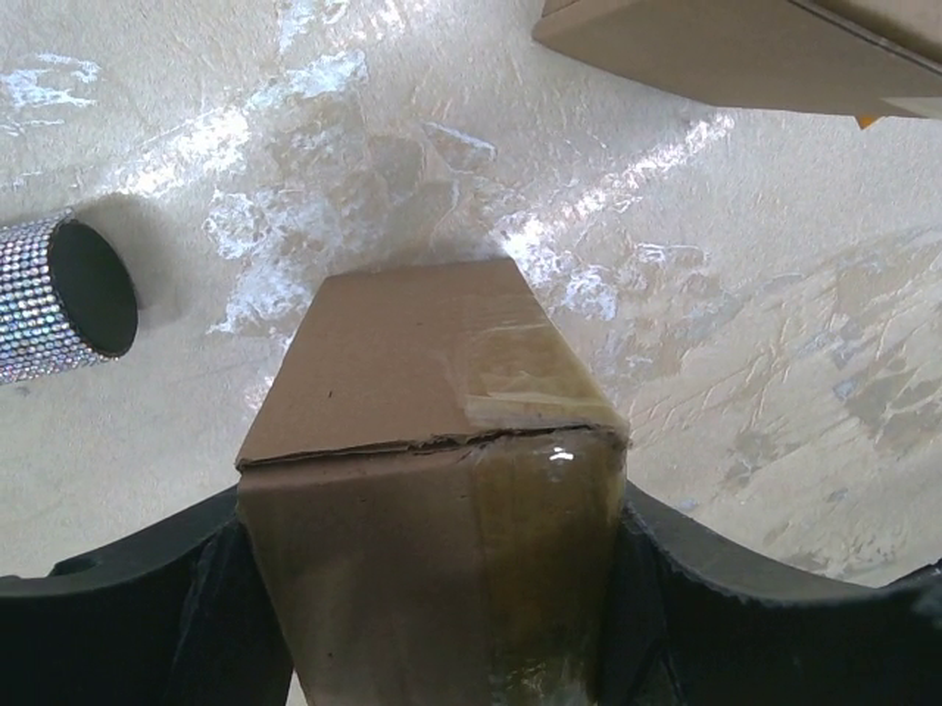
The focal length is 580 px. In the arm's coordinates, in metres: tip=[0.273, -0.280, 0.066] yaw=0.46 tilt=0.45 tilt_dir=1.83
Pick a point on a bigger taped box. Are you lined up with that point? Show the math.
Bigger taped box: pixel (433, 455)
Where the gripper would land: (448, 452)
Error right in the image ≈ -0.005 m
Error up in the image ≈ 0.035 m
Image right, in the arm's axes = (cos(yaw), sin(yaw)) = (cos(0.46), sin(0.46)) = (0.896, 0.444)
Image up, in the arm's axes = (-sin(yaw), cos(yaw)) = (-0.444, 0.896)
Move = error right × image right + error up × image up = -0.005 × (0.896, 0.444) + 0.035 × (-0.444, 0.896) = (-0.020, 0.029) m
Goal = tip + move = (0.273, -0.280) + (-0.020, 0.029) = (0.253, -0.251) m
Distance to move = √((-0.020)² + 0.029²) = 0.035 m
Lined up (within 0.02 m)? 0.035 ≥ 0.02, so no
